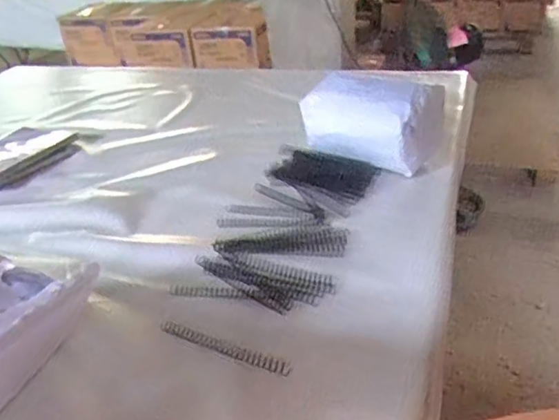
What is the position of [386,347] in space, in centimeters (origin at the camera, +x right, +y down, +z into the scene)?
(10.5, 13.5, 53.4)

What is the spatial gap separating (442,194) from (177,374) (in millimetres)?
443

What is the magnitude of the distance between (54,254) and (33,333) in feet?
0.89

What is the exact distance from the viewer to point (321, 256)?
0.64 m

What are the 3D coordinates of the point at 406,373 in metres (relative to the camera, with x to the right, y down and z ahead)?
(0.120, 0.154, 0.513)

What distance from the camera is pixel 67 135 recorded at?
39.93 inches

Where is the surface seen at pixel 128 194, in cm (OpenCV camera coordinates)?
(-23.1, -2.4, 82.8)

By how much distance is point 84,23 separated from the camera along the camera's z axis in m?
2.31

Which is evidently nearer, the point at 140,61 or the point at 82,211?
the point at 82,211

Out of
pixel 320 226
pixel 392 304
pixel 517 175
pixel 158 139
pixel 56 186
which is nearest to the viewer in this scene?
pixel 392 304

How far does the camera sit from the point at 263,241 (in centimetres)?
67.9

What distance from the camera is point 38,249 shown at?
2.316ft

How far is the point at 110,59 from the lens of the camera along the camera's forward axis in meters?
2.31

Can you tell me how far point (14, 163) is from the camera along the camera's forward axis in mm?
984

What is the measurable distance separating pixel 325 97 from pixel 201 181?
9.10 inches

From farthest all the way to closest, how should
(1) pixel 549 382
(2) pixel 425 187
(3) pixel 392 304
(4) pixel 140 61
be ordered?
1. (4) pixel 140 61
2. (1) pixel 549 382
3. (2) pixel 425 187
4. (3) pixel 392 304

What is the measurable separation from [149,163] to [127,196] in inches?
7.67

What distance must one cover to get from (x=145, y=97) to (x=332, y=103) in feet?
1.67

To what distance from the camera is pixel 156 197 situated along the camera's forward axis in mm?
817

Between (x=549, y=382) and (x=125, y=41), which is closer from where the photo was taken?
(x=549, y=382)

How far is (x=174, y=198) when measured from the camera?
807mm

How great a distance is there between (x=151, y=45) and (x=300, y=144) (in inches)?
55.99
